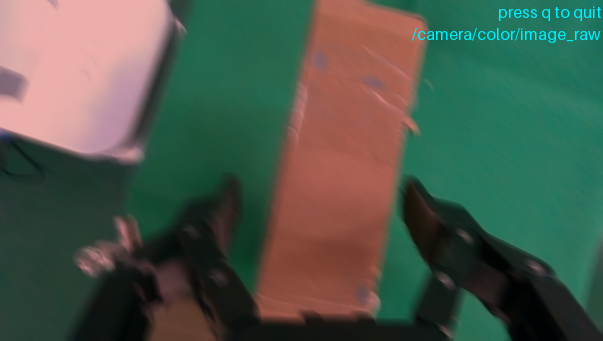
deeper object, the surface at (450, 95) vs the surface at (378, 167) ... the surface at (450, 95)
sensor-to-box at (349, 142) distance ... 14.7 cm
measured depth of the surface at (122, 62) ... 38.3 cm
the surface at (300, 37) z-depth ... 38.7 cm
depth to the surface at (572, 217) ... 38.6 cm
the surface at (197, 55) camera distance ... 38.6 cm
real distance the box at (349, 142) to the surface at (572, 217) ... 40.3 cm
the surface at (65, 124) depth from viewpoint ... 37.6 cm
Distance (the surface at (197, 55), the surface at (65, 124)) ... 18.2 cm
